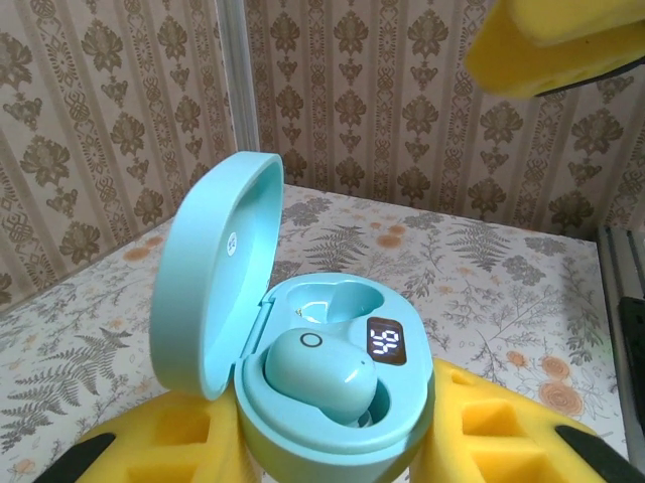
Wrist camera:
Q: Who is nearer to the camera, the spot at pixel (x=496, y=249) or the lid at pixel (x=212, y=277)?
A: The lid at pixel (x=212, y=277)
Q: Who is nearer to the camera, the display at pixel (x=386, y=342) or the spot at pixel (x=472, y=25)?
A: The display at pixel (x=386, y=342)
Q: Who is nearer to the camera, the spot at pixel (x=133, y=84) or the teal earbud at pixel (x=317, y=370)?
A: The teal earbud at pixel (x=317, y=370)
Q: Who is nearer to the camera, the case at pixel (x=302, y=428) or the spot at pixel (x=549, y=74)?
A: The case at pixel (x=302, y=428)
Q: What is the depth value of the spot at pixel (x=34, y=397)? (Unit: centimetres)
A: 40.2 centimetres
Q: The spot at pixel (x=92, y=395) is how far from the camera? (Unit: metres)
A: 0.403 metres
